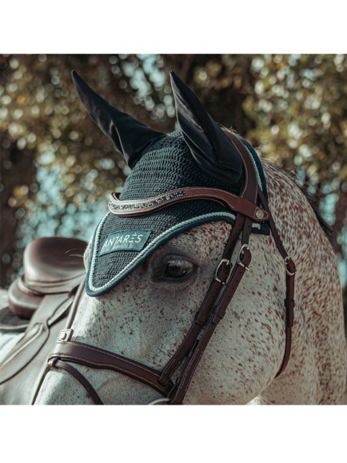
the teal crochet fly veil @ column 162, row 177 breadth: 0.344m
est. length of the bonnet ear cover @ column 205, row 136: 0.198m
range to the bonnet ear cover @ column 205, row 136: 1.122m
